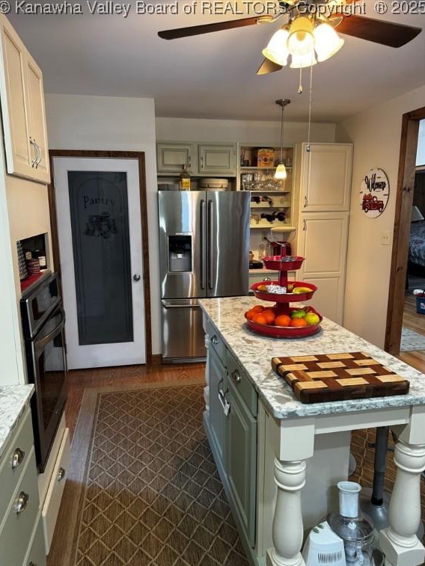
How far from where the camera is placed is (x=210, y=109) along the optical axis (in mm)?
3825

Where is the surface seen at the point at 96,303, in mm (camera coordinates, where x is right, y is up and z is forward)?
(-1128, -204, 3755)

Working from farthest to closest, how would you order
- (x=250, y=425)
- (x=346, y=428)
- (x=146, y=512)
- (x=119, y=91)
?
(x=119, y=91), (x=146, y=512), (x=250, y=425), (x=346, y=428)

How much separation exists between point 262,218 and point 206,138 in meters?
1.10

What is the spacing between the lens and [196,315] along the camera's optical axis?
3870mm

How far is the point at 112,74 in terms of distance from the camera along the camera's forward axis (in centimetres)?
284

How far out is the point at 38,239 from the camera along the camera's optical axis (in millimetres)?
2192

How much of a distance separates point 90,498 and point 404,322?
472 cm

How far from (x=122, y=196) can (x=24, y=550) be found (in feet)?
9.44

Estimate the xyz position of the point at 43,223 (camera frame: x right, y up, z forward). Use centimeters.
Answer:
(-86, 30, 194)

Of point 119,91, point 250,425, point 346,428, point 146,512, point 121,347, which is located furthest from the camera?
point 121,347

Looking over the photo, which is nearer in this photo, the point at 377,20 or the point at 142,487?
the point at 377,20

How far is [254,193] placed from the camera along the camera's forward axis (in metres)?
4.49

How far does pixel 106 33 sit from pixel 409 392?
2.34m

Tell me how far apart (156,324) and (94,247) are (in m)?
0.98

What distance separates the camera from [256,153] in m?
4.39

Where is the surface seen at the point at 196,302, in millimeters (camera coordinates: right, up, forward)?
(-161, -194, 3845)

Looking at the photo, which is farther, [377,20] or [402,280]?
[402,280]

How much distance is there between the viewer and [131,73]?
2.82m

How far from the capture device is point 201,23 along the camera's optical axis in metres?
2.12

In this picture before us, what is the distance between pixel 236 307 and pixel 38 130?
4.66ft

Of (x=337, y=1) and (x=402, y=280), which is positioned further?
(x=402, y=280)

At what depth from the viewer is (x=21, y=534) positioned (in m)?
1.31
